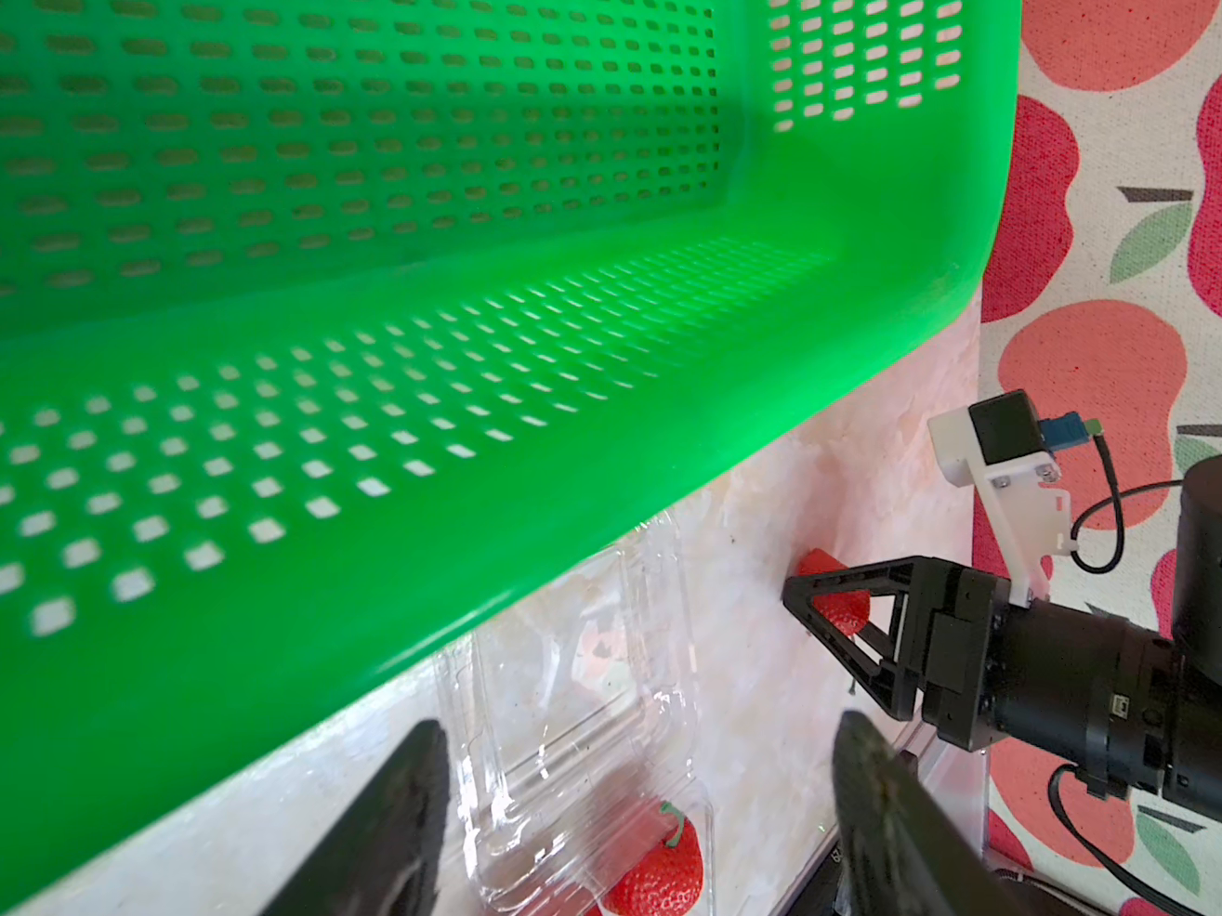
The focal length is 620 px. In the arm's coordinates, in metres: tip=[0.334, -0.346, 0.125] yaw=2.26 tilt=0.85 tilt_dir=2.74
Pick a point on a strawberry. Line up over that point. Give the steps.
Strawberry: at (658, 888)
Going straight down, the gripper lands at: (357, 557)
Error right in the image ≈ 0.091 m
Error up in the image ≈ -0.137 m
Image right, in the arm's axes = (cos(yaw), sin(yaw)) = (cos(2.26), sin(2.26)) = (-0.636, 0.772)
Image up, in the arm's axes = (-sin(yaw), cos(yaw)) = (-0.772, -0.636)
Move = error right × image right + error up × image up = 0.091 × (-0.636, 0.772) + (-0.137) × (-0.772, -0.636) = (0.048, 0.157) m
New position = tip + move = (0.334, -0.346) + (0.048, 0.157) = (0.382, -0.189) m
Distance to move = √(0.048² + 0.157²) = 0.164 m
Lined up before moving (within 0.02 m)? 0.164 ≥ 0.02, so no
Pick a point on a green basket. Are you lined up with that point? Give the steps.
Green basket: at (330, 211)
Going straight down, the gripper lands at: (357, 557)
Error right in the image ≈ -0.003 m
Error up in the image ≈ 0.086 m
Image right, in the arm's axes = (cos(yaw), sin(yaw)) = (cos(2.26), sin(2.26)) = (-0.636, 0.772)
Image up, in the arm's axes = (-sin(yaw), cos(yaw)) = (-0.772, -0.636)
Move = error right × image right + error up × image up = -0.003 × (-0.636, 0.772) + 0.086 × (-0.772, -0.636) = (-0.064, -0.057) m
New position = tip + move = (0.334, -0.346) + (-0.064, -0.057) = (0.270, -0.403) m
Distance to move = √((-0.064)² + (-0.057)²) = 0.086 m
Lined up (within 0.02 m)? 0.086 ≥ 0.02, so no
